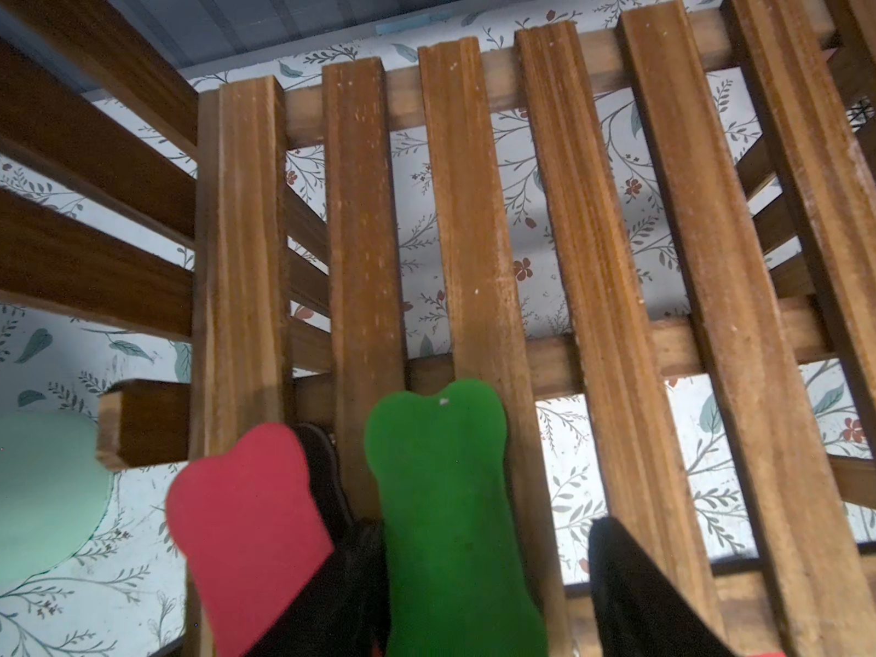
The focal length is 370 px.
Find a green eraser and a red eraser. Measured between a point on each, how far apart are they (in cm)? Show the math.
Green eraser: pixel (462, 605), depth ~ 8.6 cm
Red eraser: pixel (247, 528), depth ~ 9.3 cm
Offset across the image ~ 5.6 cm
Depth offset = 9.3 - 8.6 = 0.7 cm
Total distance = sqrt(offset across the image**2 + depth offset**2) = sqrt(5.6**2 + 0.7**2) = 5.6 cm
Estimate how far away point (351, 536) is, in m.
0.085
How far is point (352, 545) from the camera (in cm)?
8.1
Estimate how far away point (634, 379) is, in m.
0.113
